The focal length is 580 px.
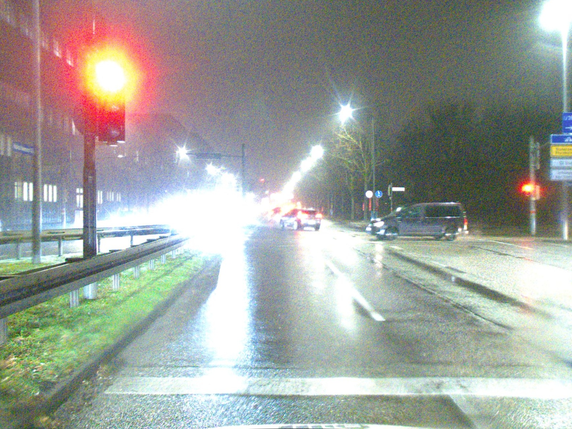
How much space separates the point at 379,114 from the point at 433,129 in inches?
624

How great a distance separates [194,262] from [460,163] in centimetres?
5479

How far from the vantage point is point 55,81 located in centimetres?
6222

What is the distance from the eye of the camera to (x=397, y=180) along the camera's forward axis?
46.0 m

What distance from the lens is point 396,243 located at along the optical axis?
947 inches

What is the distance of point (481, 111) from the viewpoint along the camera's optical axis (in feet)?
180

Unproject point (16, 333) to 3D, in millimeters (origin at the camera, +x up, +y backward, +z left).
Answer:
(-1161, -5989, 2777)

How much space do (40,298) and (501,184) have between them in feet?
183

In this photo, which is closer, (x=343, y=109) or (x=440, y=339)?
(x=440, y=339)

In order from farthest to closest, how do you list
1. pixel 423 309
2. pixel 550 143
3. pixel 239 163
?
pixel 239 163
pixel 550 143
pixel 423 309

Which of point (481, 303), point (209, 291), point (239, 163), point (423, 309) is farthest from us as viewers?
point (239, 163)

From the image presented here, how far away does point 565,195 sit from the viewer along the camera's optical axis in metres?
50.2

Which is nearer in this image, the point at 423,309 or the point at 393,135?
the point at 423,309

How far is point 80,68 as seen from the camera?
28.0 feet

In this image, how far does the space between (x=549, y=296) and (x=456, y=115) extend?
2444 inches

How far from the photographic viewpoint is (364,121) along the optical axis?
184 feet

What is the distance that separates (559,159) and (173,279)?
2097cm

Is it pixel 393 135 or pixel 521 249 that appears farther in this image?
pixel 393 135

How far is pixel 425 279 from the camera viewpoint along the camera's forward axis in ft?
42.1

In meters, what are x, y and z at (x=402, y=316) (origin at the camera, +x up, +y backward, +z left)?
(-1.44, -8.49, -1.72)

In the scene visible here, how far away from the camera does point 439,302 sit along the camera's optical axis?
988 centimetres

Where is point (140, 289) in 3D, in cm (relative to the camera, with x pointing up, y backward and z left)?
(-118, -962, 242)

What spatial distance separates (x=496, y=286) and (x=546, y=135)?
16.8 metres
